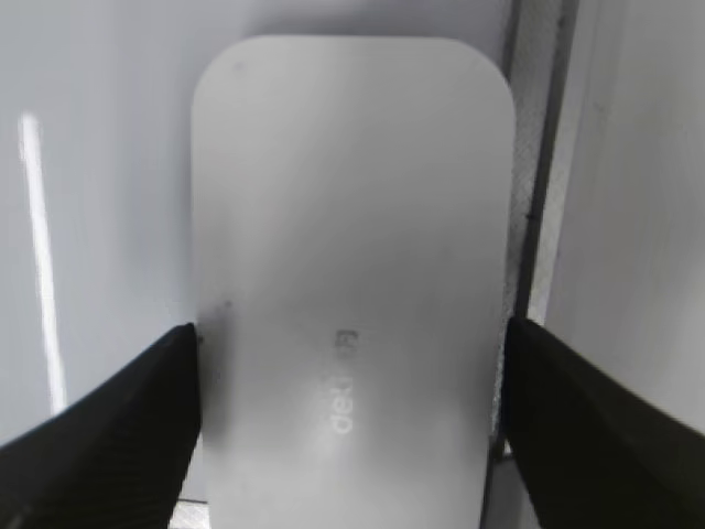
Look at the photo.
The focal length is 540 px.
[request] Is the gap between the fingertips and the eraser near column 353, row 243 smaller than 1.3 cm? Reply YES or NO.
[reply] NO
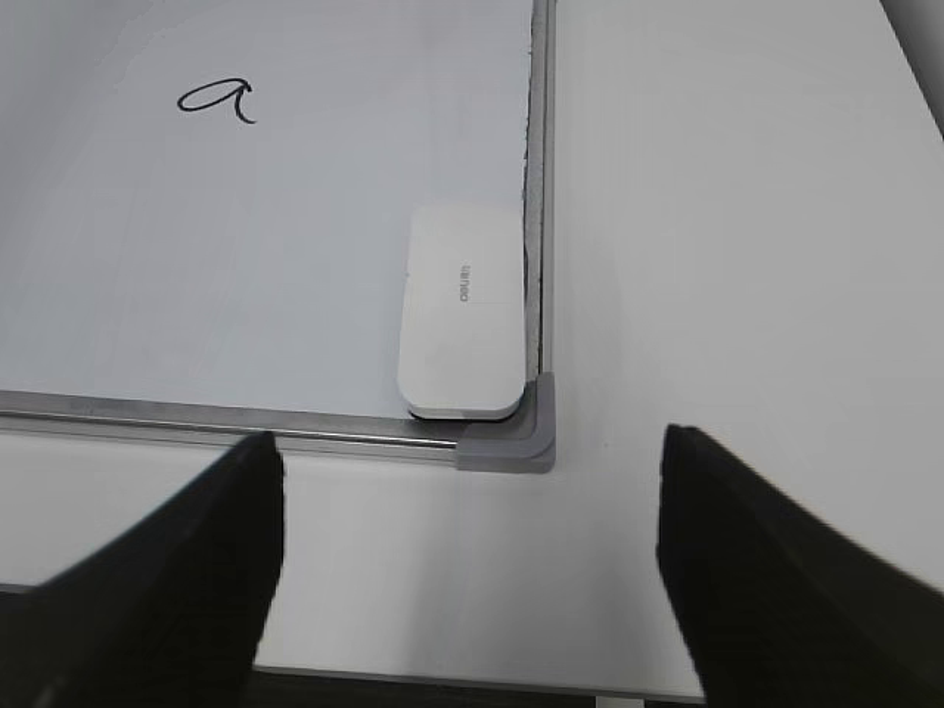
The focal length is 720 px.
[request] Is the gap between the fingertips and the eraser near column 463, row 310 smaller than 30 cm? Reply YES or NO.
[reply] YES
